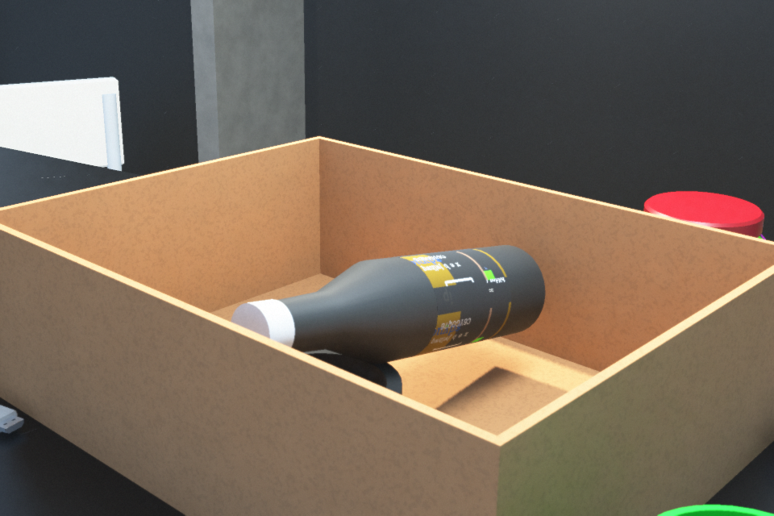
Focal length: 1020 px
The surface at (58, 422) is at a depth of 61.0 cm.
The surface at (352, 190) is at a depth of 81.7 cm.
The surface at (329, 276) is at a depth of 86.1 cm.
